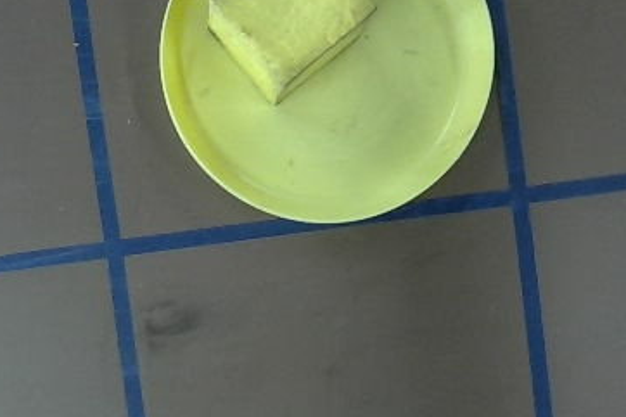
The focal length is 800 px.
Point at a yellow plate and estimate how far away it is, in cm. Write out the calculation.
Pixel: (357, 142)
Edges: (159, 55), (491, 55)
Span in the image = 491 - 159 = 332 px
Actual span ≈ 18.5 cm
Distance from the camera = focal length * actual span / span in the image = 800 * 18.5 / 332 = 44.6 cm
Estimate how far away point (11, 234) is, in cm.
46.7
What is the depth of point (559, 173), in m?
0.462
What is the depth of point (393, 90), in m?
0.457
